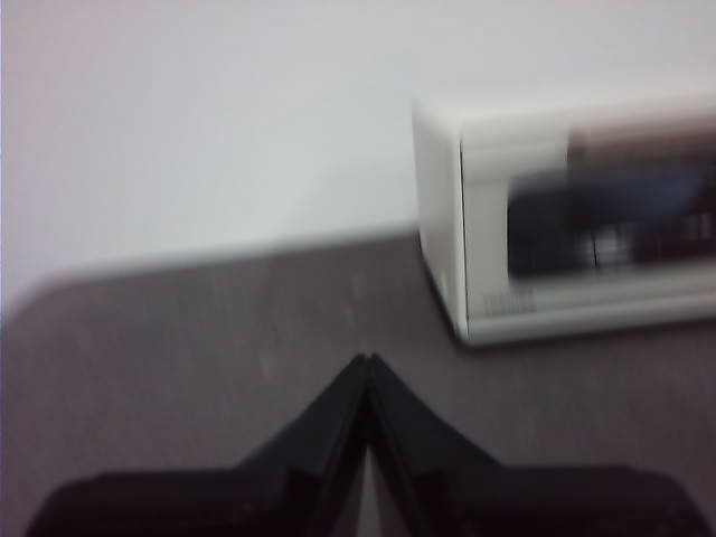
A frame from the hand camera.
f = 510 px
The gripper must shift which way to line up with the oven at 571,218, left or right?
Right.

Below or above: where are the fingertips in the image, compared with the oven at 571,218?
Below.

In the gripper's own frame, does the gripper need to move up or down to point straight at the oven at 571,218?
Down.

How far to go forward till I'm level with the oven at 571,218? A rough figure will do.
Roughly 27cm.

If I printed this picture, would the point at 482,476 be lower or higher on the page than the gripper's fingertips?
Lower.

